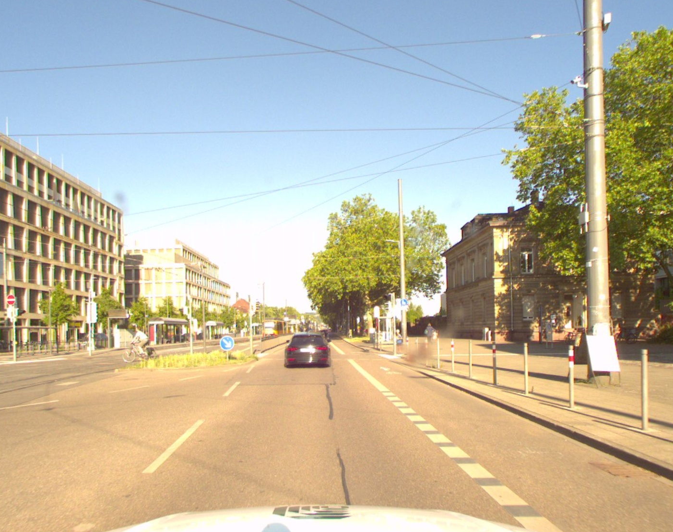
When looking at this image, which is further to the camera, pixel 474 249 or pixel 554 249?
pixel 474 249

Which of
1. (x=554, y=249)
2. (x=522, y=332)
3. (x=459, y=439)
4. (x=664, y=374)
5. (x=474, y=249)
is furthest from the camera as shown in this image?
(x=474, y=249)

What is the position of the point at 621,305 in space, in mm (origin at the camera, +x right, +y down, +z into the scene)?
(23308, 3428, 39969)

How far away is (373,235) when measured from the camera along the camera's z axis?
57.7 m

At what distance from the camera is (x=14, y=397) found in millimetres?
10381

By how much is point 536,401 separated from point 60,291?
2162 inches

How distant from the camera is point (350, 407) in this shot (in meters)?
9.00

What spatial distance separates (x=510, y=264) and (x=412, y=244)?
19899mm

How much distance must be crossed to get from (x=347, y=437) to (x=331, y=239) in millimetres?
55373

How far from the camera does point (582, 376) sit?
13.0m

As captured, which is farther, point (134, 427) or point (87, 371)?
point (87, 371)

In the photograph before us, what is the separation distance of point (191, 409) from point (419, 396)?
16.8 ft

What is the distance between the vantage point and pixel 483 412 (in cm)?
853

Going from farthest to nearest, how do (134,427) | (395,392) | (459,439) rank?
(395,392)
(134,427)
(459,439)

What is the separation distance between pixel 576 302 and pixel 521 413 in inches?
1450

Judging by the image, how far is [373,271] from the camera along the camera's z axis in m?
55.7

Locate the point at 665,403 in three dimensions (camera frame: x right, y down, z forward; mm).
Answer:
(5783, 2426, 8397)

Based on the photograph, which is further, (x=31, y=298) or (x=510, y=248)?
(x=31, y=298)

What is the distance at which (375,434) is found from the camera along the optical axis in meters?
6.71

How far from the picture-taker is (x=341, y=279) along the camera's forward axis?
186 ft

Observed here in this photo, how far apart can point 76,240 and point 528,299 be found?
62.4m

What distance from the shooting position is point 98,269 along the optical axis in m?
73.9

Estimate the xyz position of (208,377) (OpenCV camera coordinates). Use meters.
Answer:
(-4.23, 3.64, 14.77)
